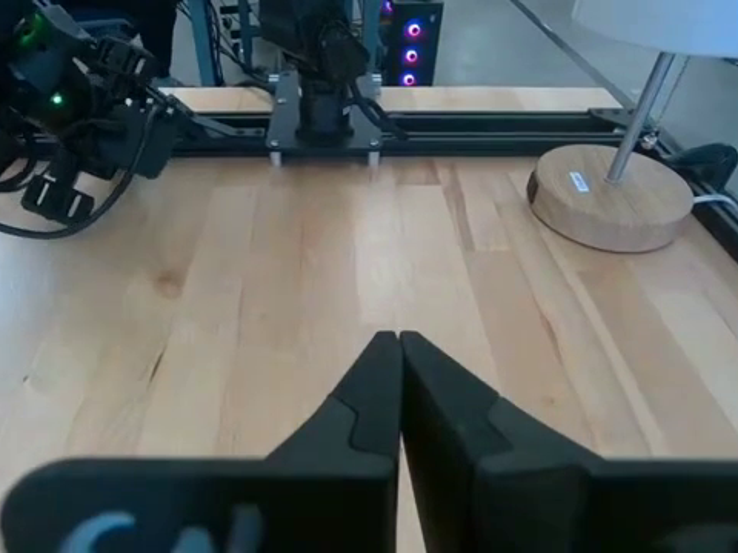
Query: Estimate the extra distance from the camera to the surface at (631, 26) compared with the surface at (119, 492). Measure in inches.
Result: About 13.3 inches
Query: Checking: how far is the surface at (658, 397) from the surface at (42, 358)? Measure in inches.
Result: About 17.1 inches
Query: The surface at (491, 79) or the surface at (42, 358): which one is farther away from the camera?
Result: The surface at (491, 79)
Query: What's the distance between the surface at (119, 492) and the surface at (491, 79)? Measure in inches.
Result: About 123.4 inches
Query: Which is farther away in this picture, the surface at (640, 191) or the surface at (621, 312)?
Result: The surface at (640, 191)
